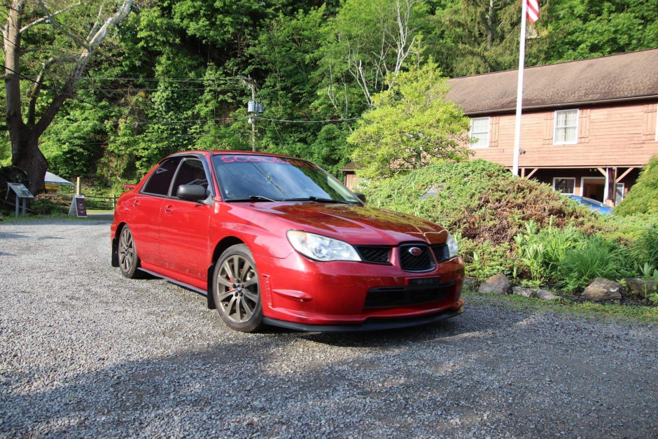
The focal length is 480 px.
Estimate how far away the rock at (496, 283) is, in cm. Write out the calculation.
Edges: (479, 287), (510, 287)
Actual size ~ 39.6 cm
Size in the image = 510 - 479 = 31 px
Distance = focal length * actual size / size in the image = 480 * 39.6 / 31 = 613.2 cm
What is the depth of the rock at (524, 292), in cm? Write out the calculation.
Edges: (512, 290), (533, 292)
Actual size ~ 27.0 cm
Size in the image = sqrt((533 - 512)**2 + (292 - 290)**2) = 21 px
Distance = focal length * actual size / size in the image = 480 * 27.0 / 21 = 617.1 cm
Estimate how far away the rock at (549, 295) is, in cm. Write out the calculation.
Edges: (535, 293), (560, 297)
Actual size ~ 31.6 cm
Size in the image = sqrt((560 - 535)**2 + (297 - 293)**2) = 25 px
Distance = focal length * actual size / size in the image = 480 * 31.6 / 25 = 606.7 cm
